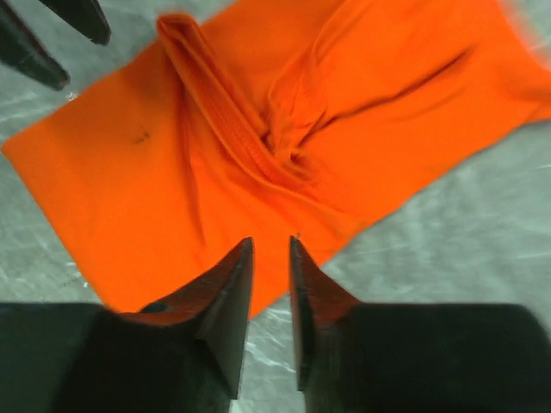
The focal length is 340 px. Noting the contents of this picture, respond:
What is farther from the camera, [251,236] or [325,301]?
[251,236]

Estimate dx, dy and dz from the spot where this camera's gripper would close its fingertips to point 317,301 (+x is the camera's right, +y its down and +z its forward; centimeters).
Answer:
(1.4, 0.5, -6.9)

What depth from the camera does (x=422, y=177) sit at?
27.3cm

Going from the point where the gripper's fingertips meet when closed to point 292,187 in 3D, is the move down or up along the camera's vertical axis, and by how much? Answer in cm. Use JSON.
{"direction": "up", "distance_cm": 3.2}

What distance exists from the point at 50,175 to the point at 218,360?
0.803 feet

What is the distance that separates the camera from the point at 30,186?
0.257 meters

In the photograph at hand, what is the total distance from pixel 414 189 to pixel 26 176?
0.305 metres

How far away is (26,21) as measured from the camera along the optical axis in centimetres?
26.7

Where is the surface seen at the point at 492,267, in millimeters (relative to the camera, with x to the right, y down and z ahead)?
(179, 53, 286)

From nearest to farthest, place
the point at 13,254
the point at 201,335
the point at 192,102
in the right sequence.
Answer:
1. the point at 201,335
2. the point at 192,102
3. the point at 13,254

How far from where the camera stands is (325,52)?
26.1 centimetres

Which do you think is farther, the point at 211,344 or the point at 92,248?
the point at 92,248

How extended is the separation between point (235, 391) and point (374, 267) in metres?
0.193

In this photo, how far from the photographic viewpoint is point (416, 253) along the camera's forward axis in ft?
0.930

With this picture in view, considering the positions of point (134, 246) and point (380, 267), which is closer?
point (134, 246)

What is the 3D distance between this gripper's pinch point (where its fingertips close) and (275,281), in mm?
127

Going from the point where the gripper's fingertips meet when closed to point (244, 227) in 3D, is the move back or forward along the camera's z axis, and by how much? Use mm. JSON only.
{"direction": "forward", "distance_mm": 116}

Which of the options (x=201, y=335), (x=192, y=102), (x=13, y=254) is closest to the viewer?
(x=201, y=335)

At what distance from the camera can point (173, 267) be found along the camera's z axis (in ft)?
0.849

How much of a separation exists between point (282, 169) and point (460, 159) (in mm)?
145

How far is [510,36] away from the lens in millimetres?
264

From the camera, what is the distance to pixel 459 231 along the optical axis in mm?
284

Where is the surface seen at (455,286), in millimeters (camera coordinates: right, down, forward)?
(147, 70, 285)

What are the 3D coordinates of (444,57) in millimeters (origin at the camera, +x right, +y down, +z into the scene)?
(125, -113, 257)

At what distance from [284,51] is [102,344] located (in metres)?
0.262

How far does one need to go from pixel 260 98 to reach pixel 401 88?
0.109 meters

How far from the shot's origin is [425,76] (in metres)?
0.259
